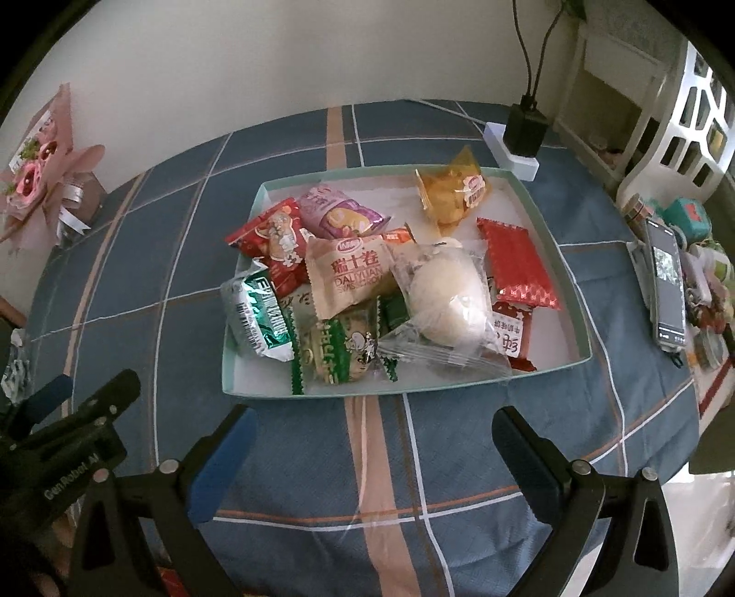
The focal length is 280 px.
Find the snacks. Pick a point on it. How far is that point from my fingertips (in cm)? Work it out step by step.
Where the fingertips would meet: pixel (374, 400), depth: about 12.9 cm
Snacks: pixel (368, 285), depth: about 18.9 cm
Ahead = object depth - fingertip depth = 18.9 - 12.9 = 6.0 cm
Right of the fingertips: about -0.4 cm
Down from the fingertips: about -6.2 cm
Straight-line distance = sqrt(ahead^2 + right^2 + down^2) = sqrt(6.0^2 + (-0.4)^2 + (-6.2)^2) = 8.6 cm
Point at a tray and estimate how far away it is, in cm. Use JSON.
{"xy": [570, 294], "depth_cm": 20.2}
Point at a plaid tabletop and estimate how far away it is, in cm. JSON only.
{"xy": [138, 257], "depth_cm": 28.3}
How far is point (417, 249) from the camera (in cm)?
18.3
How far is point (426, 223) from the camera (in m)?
0.265
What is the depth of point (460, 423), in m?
0.190
